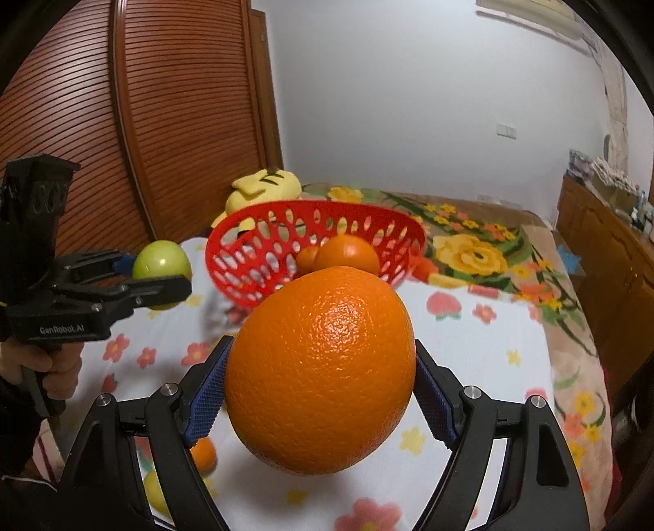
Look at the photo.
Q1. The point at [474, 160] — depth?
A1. Approximately 1.55 m.

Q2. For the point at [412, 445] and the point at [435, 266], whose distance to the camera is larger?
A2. the point at [435, 266]

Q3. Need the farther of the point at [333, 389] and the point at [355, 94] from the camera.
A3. That's the point at [355, 94].

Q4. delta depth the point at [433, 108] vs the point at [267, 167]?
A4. Close to 0.21 m.

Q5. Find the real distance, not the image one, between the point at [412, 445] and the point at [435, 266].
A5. My estimate is 0.73 m.

